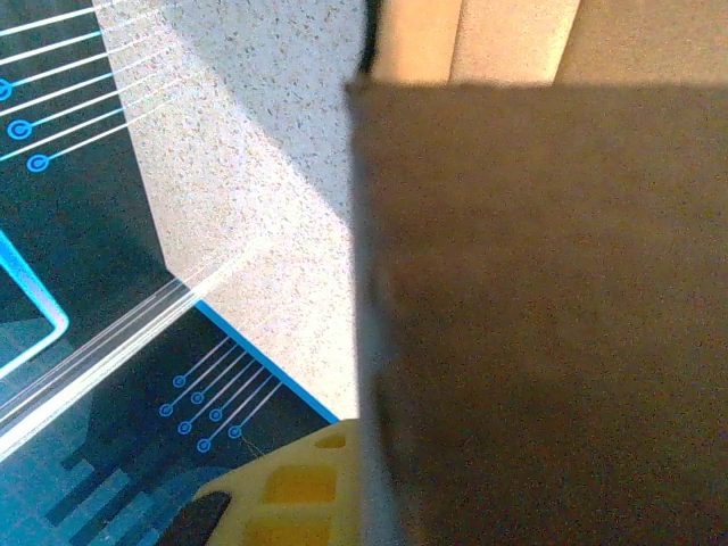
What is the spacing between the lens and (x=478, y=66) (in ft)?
0.587

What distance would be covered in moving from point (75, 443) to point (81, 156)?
15.05 inches

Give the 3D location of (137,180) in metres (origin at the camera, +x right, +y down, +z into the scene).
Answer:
(-0.251, -0.107, 0.487)

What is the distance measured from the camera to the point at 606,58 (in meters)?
0.152

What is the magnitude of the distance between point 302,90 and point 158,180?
0.897 ft

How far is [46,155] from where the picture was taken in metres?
0.384

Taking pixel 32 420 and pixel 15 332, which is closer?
pixel 15 332

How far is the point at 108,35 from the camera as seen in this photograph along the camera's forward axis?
34.9 cm

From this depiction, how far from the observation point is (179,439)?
60.3 centimetres

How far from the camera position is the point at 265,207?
36.4cm

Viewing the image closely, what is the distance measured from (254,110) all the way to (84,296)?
1.284 feet

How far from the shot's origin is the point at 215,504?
0.061 m

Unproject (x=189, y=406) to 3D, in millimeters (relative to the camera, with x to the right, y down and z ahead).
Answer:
(-250, 183, 628)

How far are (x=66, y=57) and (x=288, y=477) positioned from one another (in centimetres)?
40.8

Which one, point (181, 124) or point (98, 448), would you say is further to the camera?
point (98, 448)

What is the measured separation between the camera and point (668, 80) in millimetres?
145

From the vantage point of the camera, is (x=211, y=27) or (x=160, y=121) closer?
(x=211, y=27)
